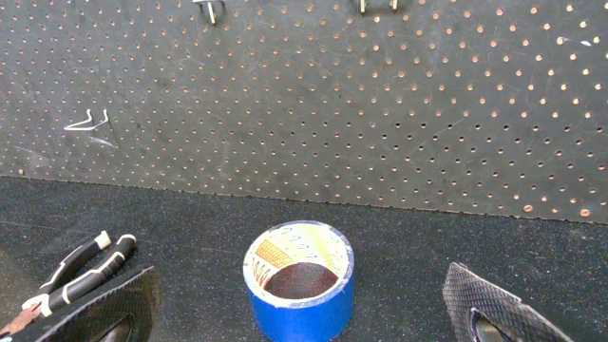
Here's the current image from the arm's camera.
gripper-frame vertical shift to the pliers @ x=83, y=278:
Down: 156 mm.
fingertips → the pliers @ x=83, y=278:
299 mm.
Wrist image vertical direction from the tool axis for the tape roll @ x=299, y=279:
Down.
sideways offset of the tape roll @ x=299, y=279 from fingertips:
Left: 5 mm.
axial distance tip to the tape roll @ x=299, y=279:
135 mm.
